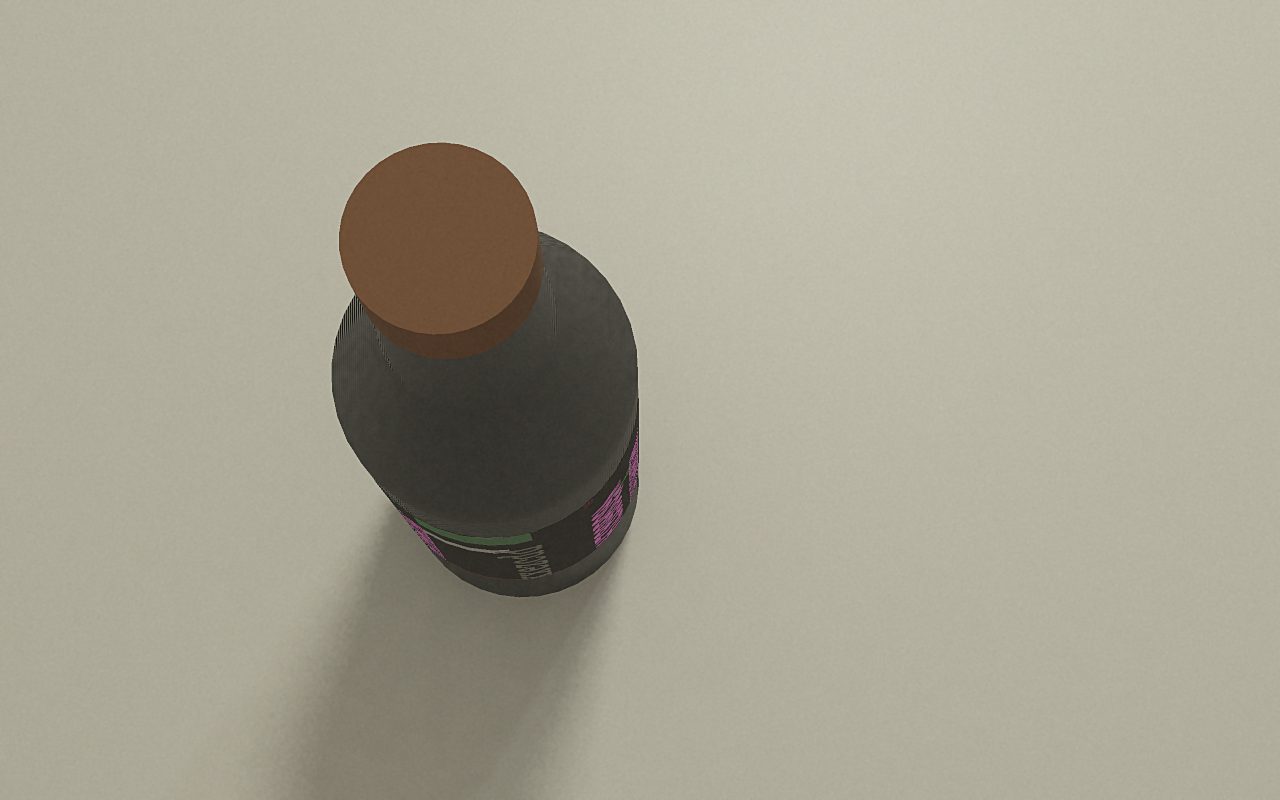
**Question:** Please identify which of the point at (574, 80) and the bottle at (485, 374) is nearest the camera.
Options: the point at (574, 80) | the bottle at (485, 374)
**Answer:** the bottle at (485, 374)

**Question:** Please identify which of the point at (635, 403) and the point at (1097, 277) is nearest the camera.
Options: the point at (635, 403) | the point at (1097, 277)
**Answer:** the point at (635, 403)

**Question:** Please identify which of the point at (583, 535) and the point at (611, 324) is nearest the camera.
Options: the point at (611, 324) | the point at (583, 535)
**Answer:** the point at (611, 324)

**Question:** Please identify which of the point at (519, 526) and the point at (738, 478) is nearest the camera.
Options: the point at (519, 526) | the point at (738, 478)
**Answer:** the point at (519, 526)

